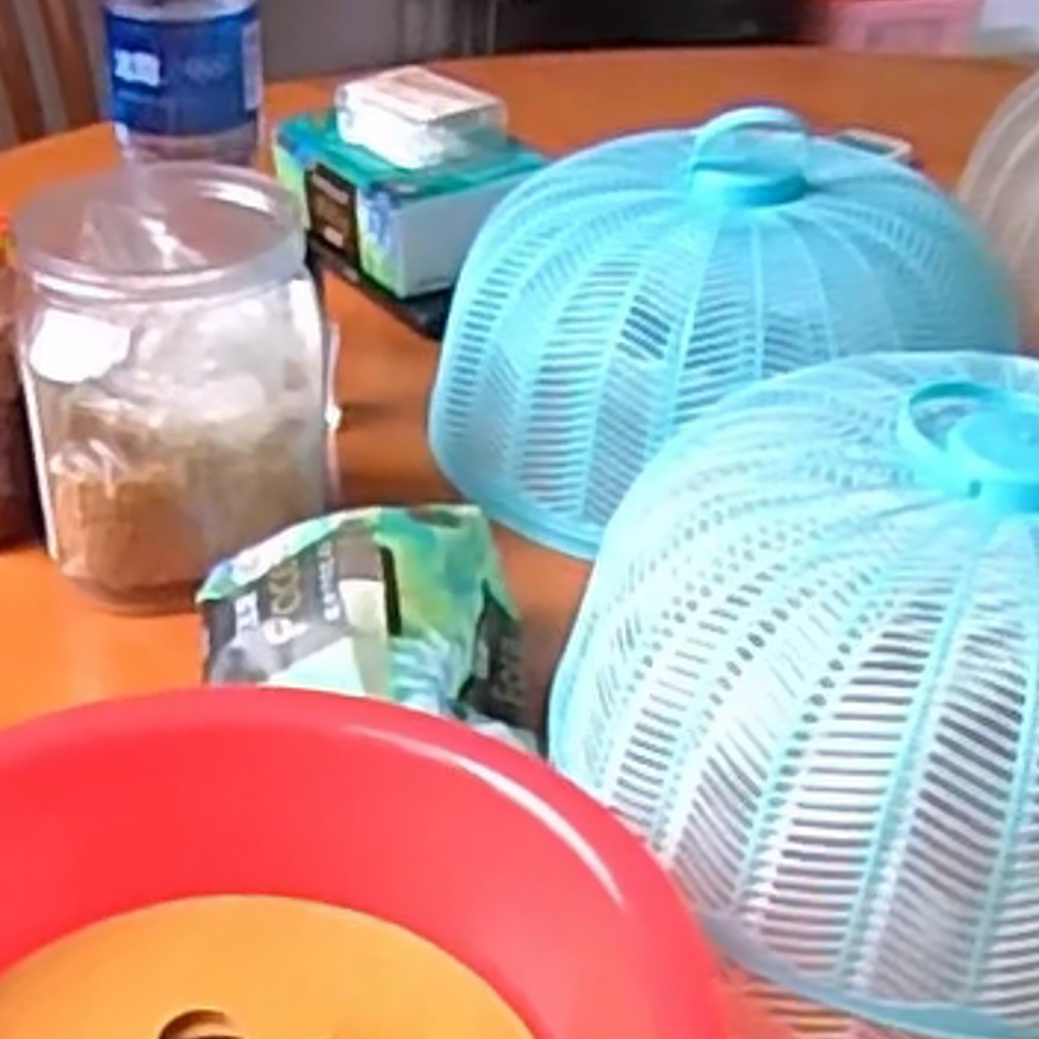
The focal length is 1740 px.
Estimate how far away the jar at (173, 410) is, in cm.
65.0
